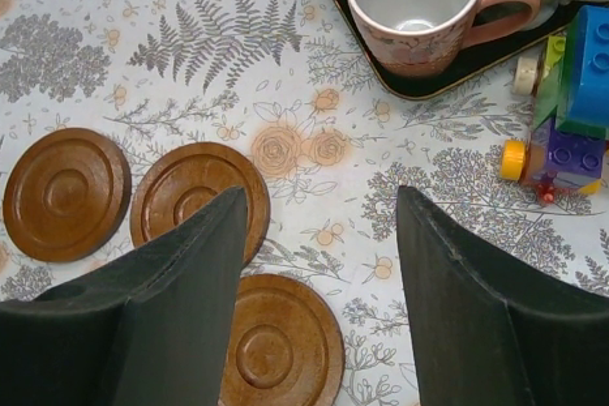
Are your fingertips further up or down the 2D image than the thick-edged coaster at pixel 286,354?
Up
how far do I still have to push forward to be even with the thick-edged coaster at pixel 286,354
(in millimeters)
25 mm
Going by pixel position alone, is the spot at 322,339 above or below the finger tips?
Below
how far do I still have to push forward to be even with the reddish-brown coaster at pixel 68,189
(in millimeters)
148 mm
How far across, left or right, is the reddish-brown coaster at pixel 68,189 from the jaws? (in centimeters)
20.8 cm left
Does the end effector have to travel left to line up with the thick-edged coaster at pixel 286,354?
Yep
